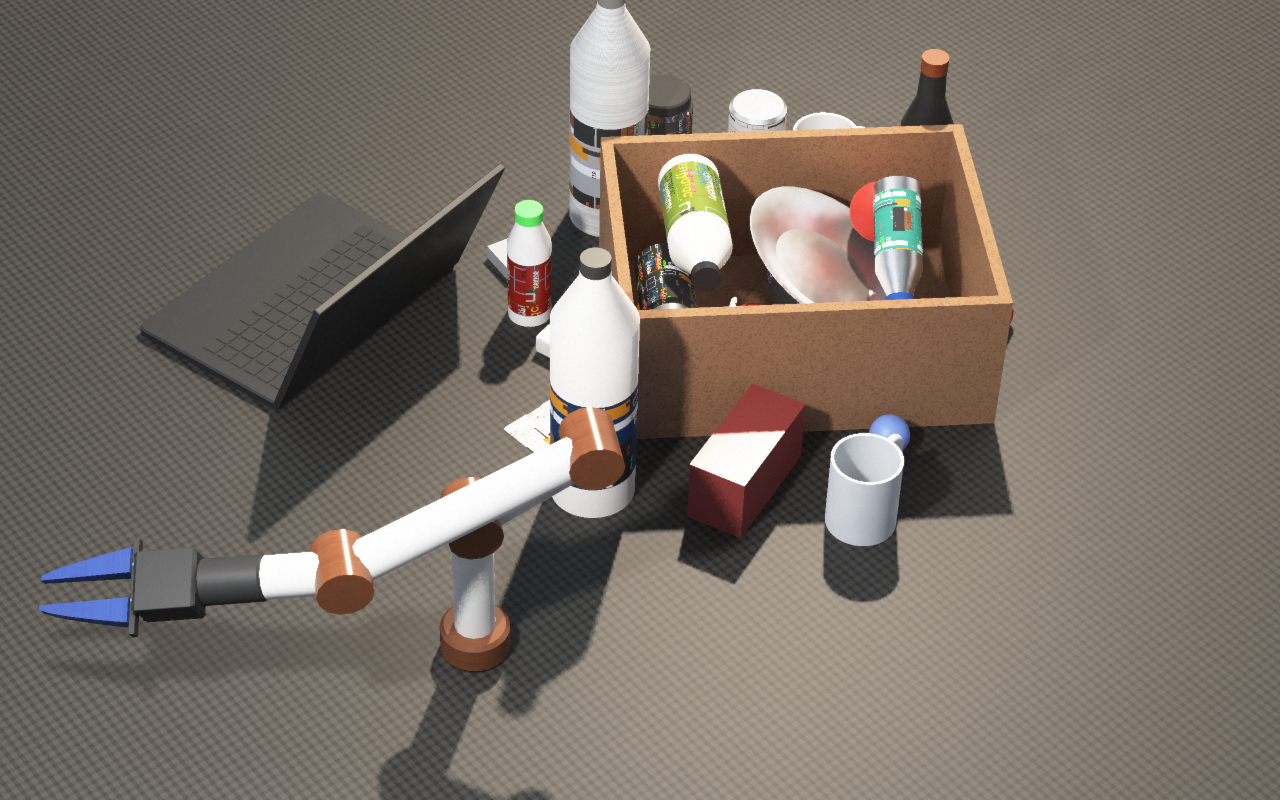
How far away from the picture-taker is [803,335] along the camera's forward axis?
2742mm

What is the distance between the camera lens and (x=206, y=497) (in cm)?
274.6

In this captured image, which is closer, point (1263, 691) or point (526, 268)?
point (1263, 691)

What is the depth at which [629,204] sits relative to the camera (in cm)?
297.5

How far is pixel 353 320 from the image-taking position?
2.817m

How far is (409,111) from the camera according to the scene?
127.07 inches

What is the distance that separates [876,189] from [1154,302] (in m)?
0.374

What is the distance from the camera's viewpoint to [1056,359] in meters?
2.929

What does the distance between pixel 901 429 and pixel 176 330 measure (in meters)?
0.794

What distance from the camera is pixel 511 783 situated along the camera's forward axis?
248.5 centimetres

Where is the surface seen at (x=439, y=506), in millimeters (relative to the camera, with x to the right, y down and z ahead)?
(-180, 96, 2404)

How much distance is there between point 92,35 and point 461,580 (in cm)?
114.3

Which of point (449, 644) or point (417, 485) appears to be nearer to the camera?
point (449, 644)

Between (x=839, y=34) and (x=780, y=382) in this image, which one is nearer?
(x=780, y=382)

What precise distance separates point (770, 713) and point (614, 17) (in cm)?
80.1

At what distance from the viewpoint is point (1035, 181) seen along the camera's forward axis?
3.156m

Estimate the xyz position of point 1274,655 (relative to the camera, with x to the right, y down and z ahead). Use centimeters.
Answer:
(62.1, 25.0, 262.1)

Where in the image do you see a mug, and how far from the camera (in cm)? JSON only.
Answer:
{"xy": [864, 488], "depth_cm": 266.0}
